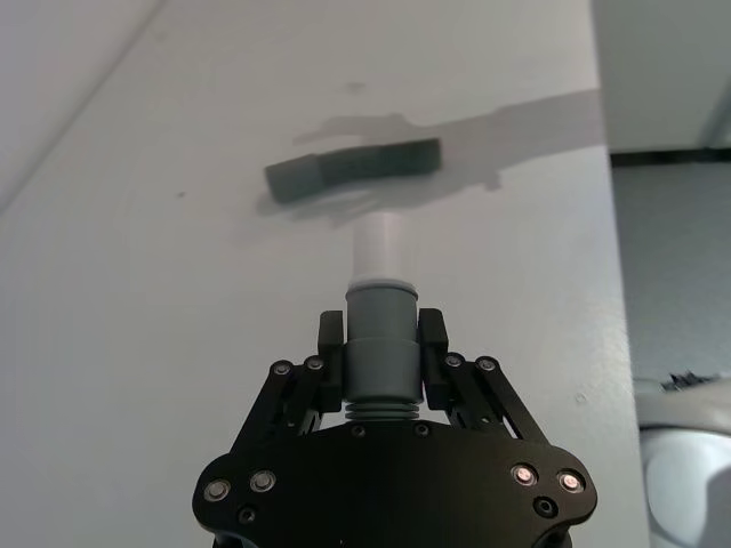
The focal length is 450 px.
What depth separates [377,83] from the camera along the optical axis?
36.4 cm

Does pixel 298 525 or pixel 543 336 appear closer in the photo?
pixel 298 525

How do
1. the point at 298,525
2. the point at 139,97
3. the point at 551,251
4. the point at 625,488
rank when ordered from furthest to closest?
1. the point at 139,97
2. the point at 551,251
3. the point at 625,488
4. the point at 298,525

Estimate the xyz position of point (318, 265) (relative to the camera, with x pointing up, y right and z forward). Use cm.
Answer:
(0.6, -2.9, 27.9)

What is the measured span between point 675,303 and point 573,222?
932 mm

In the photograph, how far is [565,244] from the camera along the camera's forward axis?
266mm

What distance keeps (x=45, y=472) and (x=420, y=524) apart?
0.227 metres

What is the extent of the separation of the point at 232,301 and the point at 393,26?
29.5cm

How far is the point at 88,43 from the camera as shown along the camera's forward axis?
432mm

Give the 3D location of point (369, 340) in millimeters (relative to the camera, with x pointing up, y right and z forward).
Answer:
(-22, 2, 154)

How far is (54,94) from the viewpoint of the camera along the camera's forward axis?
413mm

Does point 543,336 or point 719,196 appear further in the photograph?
point 719,196

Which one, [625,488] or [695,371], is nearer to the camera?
[625,488]

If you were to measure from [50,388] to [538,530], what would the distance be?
0.268 metres

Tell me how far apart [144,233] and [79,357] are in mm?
93

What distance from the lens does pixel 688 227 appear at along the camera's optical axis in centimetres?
109.8

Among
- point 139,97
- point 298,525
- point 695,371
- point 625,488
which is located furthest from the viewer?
point 695,371

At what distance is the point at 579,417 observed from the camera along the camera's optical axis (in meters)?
0.214

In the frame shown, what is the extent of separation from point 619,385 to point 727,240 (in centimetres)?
113.6

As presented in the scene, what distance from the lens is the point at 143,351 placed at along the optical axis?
0.261 metres

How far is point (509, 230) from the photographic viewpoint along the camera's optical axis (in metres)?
0.276

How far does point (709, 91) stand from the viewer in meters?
1.030

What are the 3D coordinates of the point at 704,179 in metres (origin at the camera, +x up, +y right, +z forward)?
(0.251, 0.891, 1.166)
